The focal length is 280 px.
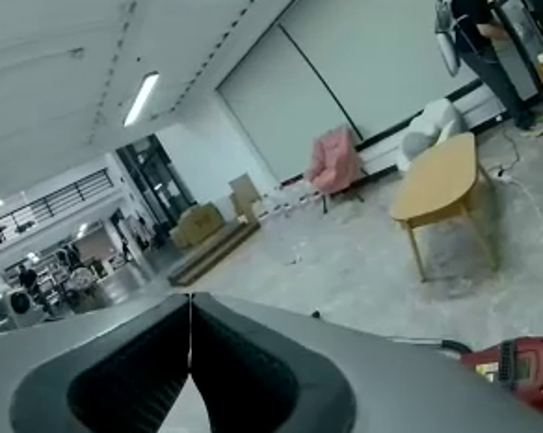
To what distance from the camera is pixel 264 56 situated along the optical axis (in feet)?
12.550

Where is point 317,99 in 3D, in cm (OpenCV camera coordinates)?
(69.9, -161.2, 383.5)

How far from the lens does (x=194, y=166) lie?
580.4 cm

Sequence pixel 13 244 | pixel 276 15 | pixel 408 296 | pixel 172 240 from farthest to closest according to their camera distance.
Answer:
pixel 172 240
pixel 13 244
pixel 276 15
pixel 408 296

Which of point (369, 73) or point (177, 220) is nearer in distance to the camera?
point (369, 73)

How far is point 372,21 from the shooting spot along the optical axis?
9.427 feet

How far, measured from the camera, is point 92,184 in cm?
449.0

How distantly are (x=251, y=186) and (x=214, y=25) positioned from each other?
2.920 m

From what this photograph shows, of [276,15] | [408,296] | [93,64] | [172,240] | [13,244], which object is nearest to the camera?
[408,296]

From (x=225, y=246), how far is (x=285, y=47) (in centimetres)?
331.5

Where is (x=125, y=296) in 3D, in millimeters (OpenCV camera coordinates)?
(-2451, 1497, 4486)

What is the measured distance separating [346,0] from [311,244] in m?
2.889

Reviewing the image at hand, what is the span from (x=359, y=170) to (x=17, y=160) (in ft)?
15.248

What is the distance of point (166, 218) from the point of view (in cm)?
546.4

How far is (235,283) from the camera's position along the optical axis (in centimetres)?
338.1

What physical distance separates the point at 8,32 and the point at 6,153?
6.580 feet

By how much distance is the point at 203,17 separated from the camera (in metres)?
2.814

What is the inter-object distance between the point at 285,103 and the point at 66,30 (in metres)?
3.195

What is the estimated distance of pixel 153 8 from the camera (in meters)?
1.868

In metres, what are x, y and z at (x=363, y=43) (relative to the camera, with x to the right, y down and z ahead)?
(1.227, -2.011, 3.086)

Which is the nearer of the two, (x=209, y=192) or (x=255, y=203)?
(x=255, y=203)

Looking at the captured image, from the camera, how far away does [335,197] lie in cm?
419.3

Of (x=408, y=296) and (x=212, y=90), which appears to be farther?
(x=212, y=90)
